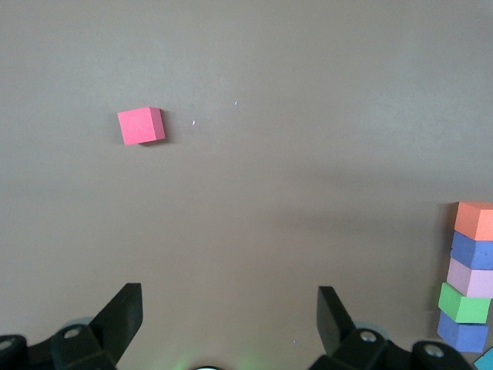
Estimate how much forward motion is left before the fingertips draw even with the pink block at 141,123. In cm, please. Format: JSON
Answer: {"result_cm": 38.2}
If I want the jaws centered on the pink block at 141,123 vertically in the wrist view, how far up or down do I go? In cm, please. Format: JSON Use signs: + is up.
Answer: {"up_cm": 14.5}
how far left-right is the pink block at 141,123 relative to the hand
In cm, please. Format: JSON Use signs: + is right.
Answer: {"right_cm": -18.3}
